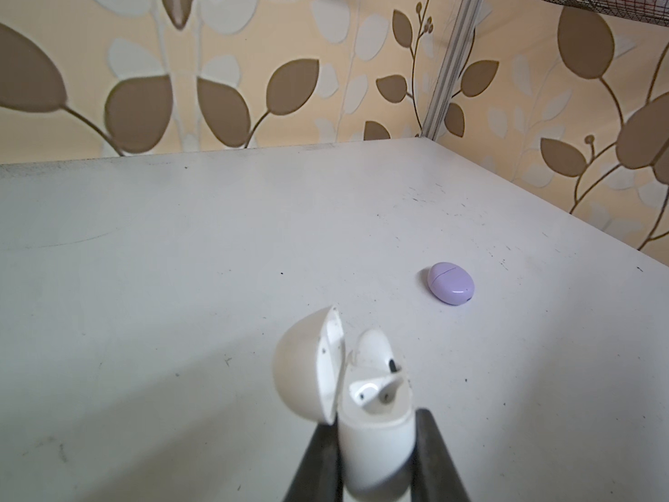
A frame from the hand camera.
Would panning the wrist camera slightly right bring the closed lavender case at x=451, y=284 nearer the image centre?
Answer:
Yes
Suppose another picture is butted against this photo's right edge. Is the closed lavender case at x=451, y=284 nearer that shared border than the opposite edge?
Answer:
Yes
